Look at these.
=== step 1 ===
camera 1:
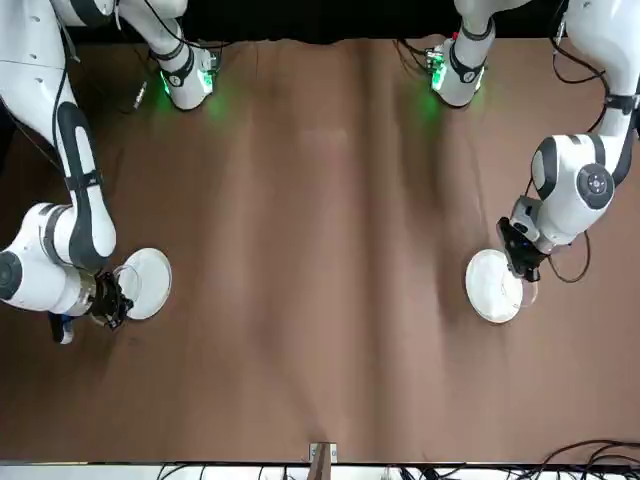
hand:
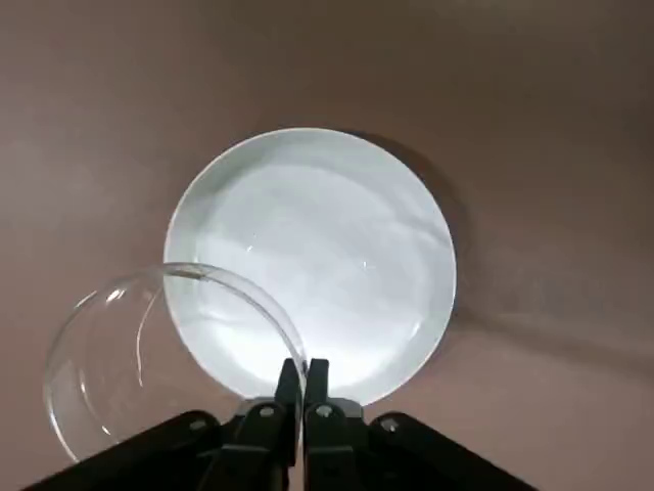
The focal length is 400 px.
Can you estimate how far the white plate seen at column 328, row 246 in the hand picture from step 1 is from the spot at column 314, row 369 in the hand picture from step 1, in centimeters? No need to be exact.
around 13 centimetres
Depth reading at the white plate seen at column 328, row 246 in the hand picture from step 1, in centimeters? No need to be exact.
around 26 centimetres
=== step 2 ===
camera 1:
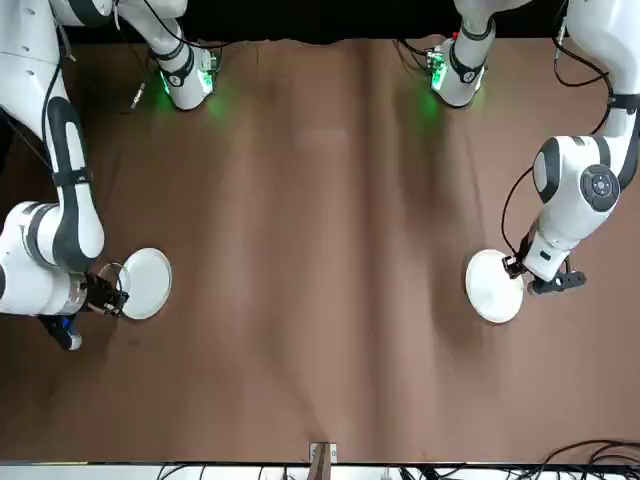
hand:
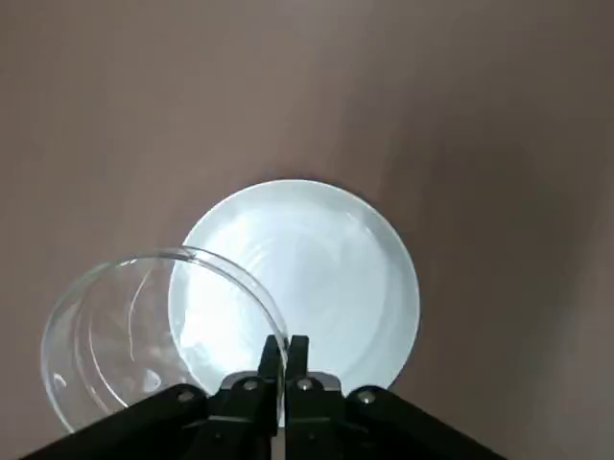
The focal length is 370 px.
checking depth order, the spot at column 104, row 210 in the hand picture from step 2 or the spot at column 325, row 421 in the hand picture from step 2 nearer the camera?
the spot at column 325, row 421 in the hand picture from step 2
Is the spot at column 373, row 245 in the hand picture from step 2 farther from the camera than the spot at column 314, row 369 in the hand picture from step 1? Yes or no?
yes
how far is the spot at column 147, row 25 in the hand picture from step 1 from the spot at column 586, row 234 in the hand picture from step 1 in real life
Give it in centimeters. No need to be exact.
around 31 centimetres
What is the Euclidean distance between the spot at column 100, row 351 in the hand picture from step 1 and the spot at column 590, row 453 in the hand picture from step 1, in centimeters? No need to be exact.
around 32 centimetres
